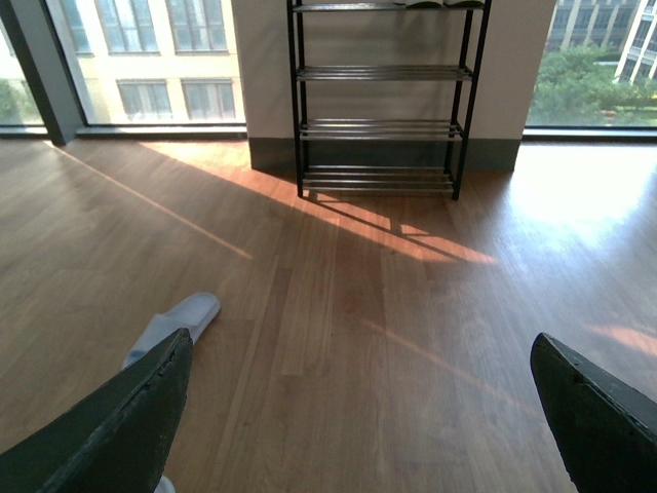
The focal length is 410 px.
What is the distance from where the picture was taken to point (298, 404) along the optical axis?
2.239 feet

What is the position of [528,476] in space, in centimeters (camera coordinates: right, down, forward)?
(28.4, 32.1, 57.8)

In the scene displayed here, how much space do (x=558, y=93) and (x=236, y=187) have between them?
134.3 cm

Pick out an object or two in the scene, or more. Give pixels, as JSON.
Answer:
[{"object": "sandal", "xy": [176, 321]}, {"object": "shoe rack", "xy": [380, 98]}]

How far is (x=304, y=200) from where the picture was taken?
131.7 centimetres

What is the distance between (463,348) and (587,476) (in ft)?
2.414

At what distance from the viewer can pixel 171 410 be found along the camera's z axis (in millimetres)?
87

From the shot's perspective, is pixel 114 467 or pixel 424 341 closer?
pixel 114 467

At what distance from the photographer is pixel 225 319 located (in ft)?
2.779

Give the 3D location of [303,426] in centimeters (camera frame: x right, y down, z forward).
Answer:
(-4.1, 27.9, 64.9)

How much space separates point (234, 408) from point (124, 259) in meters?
0.551

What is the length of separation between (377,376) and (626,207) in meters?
1.048

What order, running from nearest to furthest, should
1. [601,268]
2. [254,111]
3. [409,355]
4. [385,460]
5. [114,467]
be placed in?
[114,467] → [385,460] → [409,355] → [601,268] → [254,111]

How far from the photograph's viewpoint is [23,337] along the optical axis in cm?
80.7

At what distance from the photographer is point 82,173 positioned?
1.504 metres

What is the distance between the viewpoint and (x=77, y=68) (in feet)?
5.536

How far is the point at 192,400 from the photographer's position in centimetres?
68.9

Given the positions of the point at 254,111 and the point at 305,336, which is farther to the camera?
the point at 254,111
